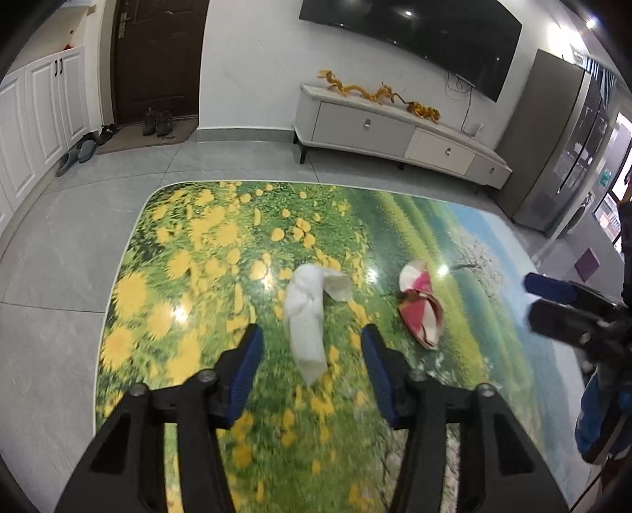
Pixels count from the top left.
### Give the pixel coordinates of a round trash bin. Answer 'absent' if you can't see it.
absent

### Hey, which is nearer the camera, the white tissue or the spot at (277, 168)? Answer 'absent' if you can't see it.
The white tissue

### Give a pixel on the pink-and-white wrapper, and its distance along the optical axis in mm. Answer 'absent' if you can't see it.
(421, 312), 164 millimetres

